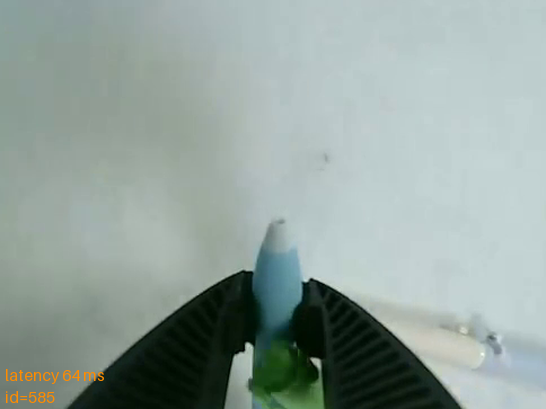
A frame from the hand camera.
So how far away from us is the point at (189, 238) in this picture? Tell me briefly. About 7.6 inches from the camera.
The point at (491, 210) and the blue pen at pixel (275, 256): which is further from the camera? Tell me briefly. Probably the point at (491, 210).
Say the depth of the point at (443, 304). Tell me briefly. The depth is 7.9 inches.
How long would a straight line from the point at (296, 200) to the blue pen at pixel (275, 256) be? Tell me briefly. Best guess: 2.9 inches.
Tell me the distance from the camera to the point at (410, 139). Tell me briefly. The camera is 7.8 inches from the point at (410, 139).
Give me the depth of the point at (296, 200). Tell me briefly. Estimated at 7.7 inches.
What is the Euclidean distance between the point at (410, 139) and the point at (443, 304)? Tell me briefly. About 2.7 inches.
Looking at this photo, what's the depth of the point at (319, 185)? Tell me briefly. I'd say 7.7 inches.
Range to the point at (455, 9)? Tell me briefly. The camera is 7.8 inches from the point at (455, 9).
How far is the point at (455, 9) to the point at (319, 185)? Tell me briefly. About 3.4 inches.
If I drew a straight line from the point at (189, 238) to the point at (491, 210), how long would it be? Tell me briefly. Estimated: 4.7 inches.
